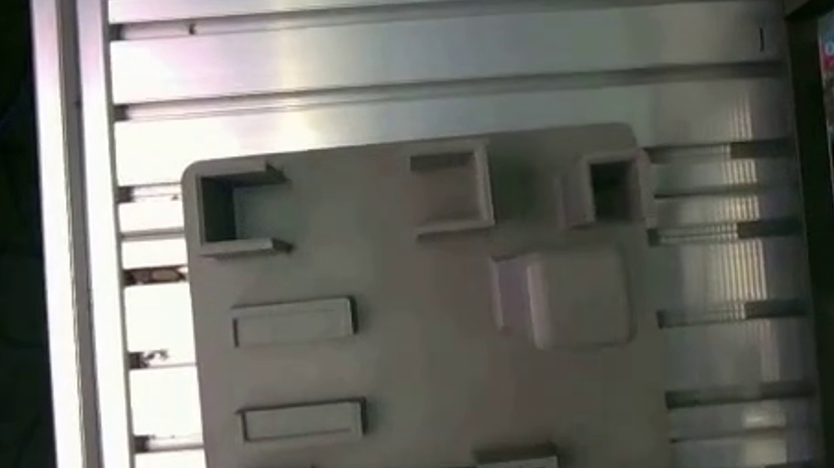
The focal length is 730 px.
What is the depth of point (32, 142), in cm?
115.8
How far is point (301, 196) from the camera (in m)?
0.344
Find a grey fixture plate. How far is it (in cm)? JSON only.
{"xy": [387, 255], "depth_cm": 34.3}
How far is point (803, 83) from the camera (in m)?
0.340
